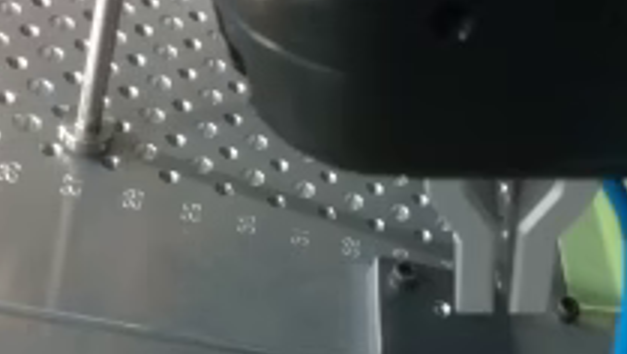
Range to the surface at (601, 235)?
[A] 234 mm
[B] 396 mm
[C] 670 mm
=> [B] 396 mm
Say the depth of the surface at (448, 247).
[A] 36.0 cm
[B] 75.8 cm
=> [A] 36.0 cm
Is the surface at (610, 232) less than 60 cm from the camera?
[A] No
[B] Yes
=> [B] Yes
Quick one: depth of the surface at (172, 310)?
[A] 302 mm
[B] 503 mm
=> [A] 302 mm
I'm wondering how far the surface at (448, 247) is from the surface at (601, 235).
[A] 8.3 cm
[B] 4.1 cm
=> [A] 8.3 cm
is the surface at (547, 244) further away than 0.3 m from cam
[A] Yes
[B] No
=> [B] No
